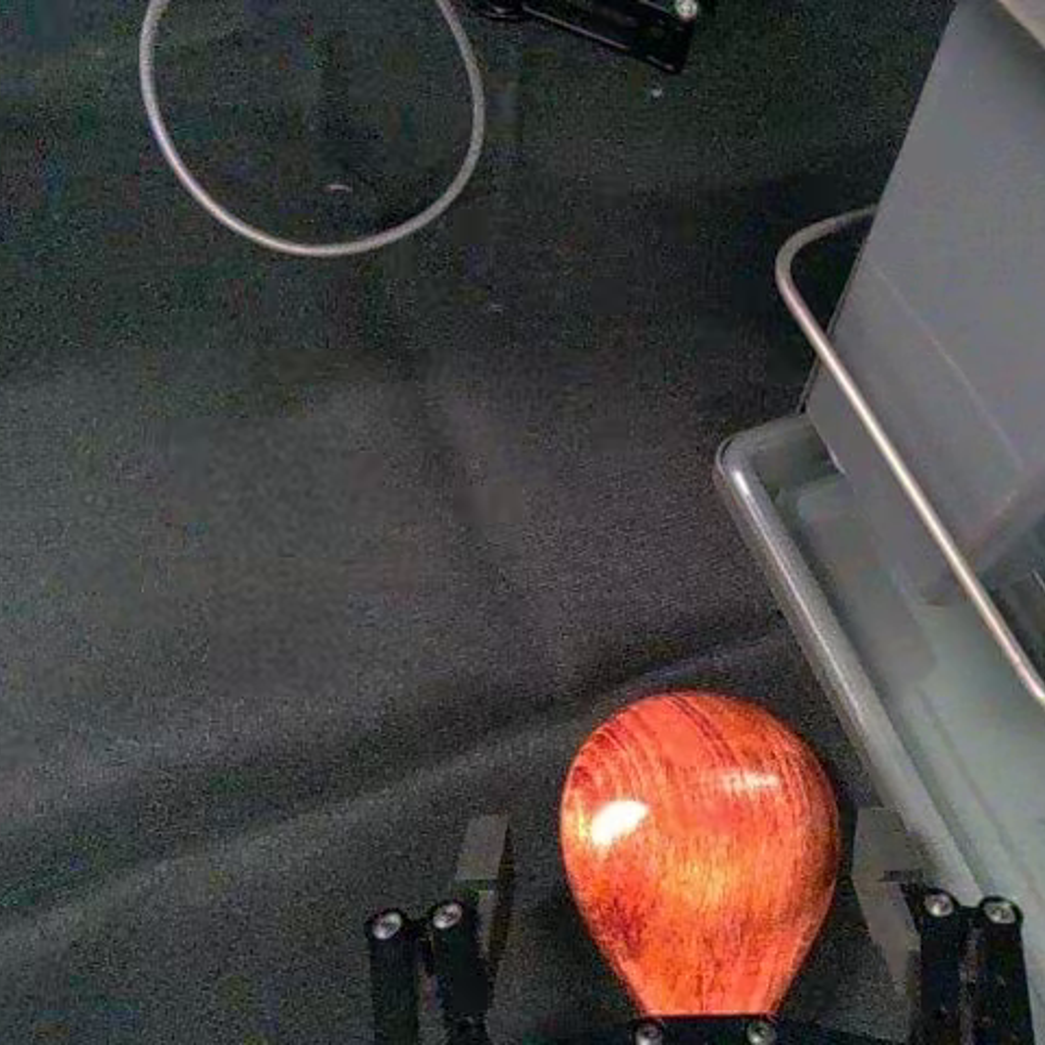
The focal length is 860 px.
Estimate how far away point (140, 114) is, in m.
0.30
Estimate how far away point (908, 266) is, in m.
0.15
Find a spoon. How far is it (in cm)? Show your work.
Position in the image: (686, 869)
Edges: (564, 867), (839, 867)
Apparent span = 839 - 564 = 275 px
Actual span ≈ 5.9 cm
Depth = focal length * actual span / apparent span = 860 * 5.9 / 275 = 18.5 cm
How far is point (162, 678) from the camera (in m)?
0.22
